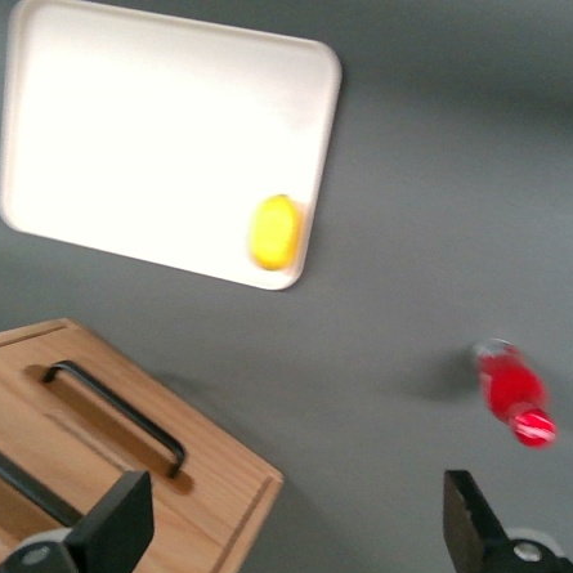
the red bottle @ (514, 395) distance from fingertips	0.307 m.
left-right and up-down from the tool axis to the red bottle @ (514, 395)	Right: 0.166 m; down: 0.051 m.
